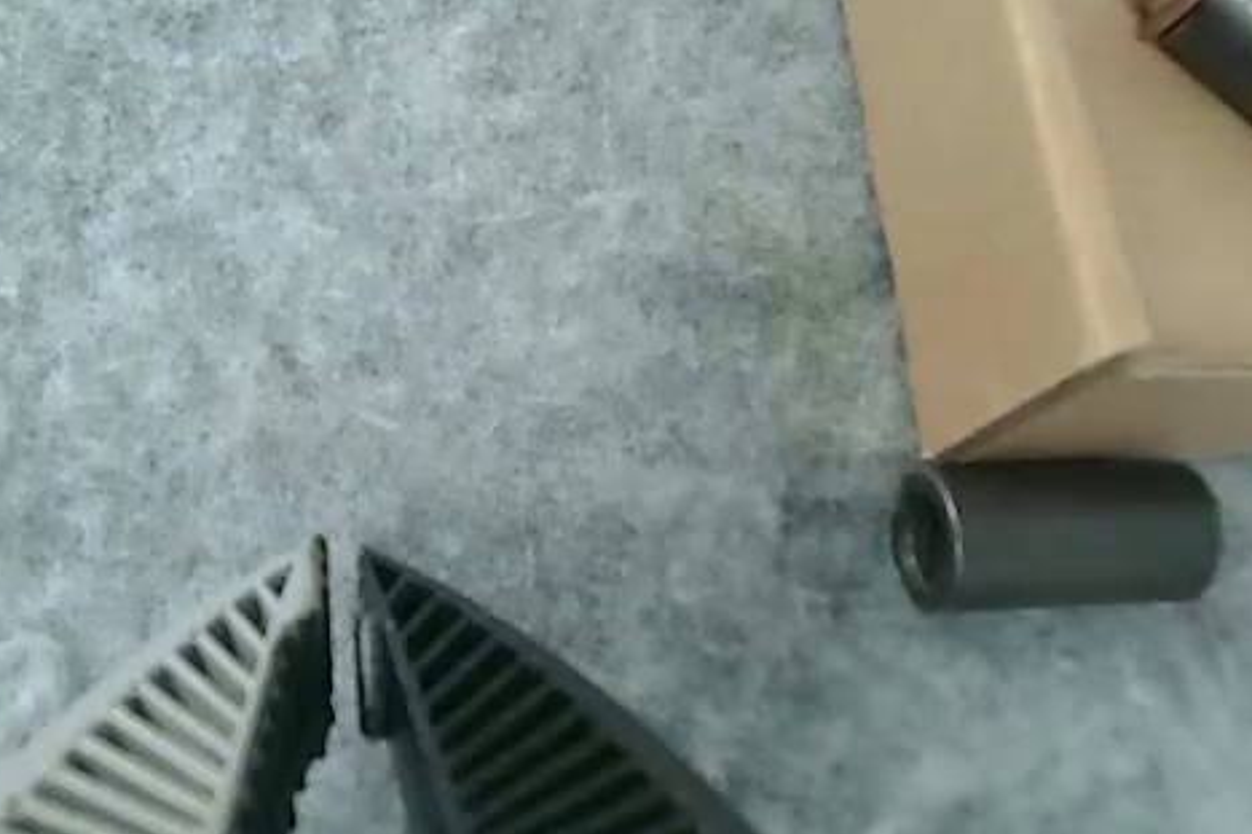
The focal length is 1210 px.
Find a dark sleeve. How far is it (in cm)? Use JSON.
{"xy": [1057, 534], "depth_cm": 13.4}
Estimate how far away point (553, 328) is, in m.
0.151
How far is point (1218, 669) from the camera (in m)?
0.144
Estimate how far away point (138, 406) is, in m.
0.146
